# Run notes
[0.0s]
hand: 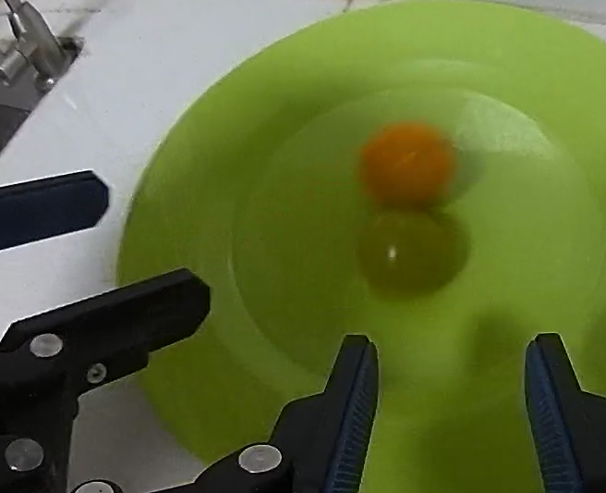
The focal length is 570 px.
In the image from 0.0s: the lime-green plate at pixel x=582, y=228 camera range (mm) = 177
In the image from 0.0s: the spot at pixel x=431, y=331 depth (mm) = 179
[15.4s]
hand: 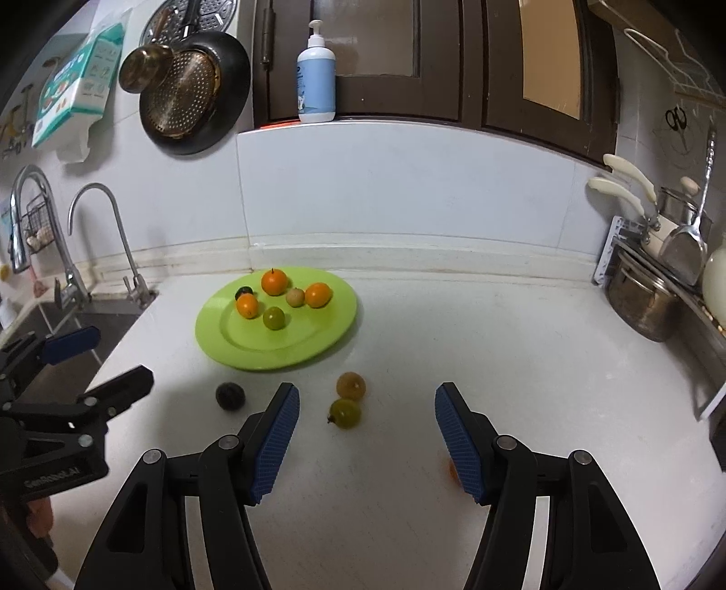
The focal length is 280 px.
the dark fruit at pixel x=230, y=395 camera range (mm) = 236
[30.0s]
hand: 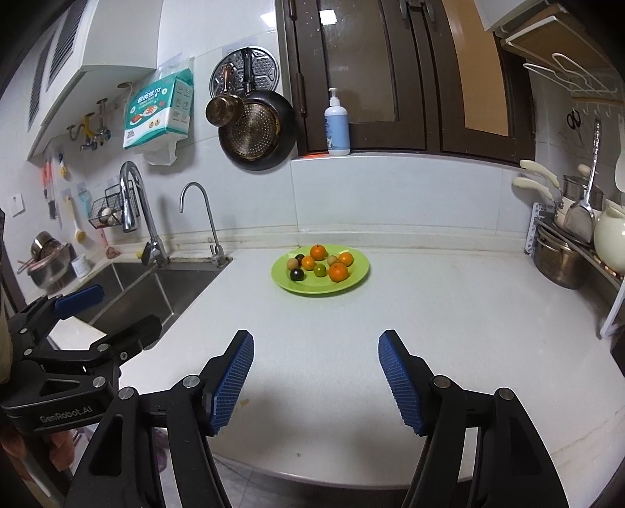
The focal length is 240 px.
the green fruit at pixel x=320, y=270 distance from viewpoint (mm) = 521
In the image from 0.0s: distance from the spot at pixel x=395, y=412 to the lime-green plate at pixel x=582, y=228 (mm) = 88
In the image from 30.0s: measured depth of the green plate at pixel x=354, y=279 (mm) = 485
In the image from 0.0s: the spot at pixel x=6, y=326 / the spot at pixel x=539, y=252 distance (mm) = 238
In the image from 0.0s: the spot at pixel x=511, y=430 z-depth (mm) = 146
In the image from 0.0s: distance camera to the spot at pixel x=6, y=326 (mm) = 248
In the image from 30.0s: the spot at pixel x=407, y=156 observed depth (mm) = 531
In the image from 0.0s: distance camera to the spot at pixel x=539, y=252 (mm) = 180
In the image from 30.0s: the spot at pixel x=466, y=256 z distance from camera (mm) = 563
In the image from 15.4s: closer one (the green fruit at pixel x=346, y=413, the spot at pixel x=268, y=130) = green fruit at pixel x=346, y=413
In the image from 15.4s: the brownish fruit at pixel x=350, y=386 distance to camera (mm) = 251
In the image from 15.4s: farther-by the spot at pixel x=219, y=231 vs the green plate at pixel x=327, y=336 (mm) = 130
